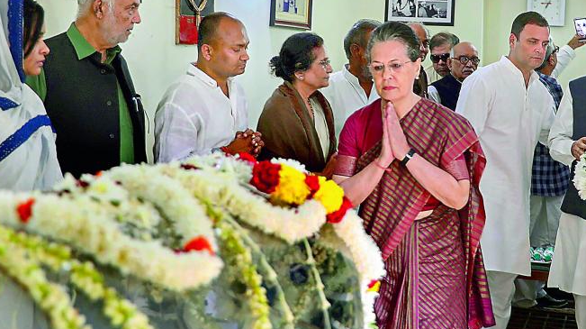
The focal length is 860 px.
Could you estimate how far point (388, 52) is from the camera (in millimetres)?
3291

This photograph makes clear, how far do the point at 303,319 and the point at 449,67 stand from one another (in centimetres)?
520

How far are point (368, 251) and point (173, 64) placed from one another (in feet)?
11.8

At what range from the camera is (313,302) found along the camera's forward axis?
7.21 ft

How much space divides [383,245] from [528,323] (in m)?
2.90

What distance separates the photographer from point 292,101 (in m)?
4.47

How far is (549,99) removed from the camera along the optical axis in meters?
5.25

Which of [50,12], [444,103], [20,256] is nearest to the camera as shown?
[20,256]

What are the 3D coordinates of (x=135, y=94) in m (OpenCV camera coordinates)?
(-0.75, -0.33, 4.11)

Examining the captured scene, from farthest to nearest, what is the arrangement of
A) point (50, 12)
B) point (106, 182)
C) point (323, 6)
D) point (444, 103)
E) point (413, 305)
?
point (323, 6) → point (444, 103) → point (50, 12) → point (413, 305) → point (106, 182)

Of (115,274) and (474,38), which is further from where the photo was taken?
(474,38)

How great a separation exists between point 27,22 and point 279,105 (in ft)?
5.36

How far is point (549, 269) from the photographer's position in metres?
5.21

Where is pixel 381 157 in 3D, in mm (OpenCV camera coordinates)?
(332, -27, 3257)

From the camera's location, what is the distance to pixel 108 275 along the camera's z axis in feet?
5.26

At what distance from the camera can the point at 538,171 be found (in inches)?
236

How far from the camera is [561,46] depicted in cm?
955

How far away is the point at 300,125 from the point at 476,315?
134cm

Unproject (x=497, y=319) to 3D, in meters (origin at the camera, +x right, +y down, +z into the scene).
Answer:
(1.19, 0.90, 5.02)

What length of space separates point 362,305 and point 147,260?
3.19 ft

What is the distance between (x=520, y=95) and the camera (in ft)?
16.5

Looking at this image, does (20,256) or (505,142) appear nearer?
(20,256)
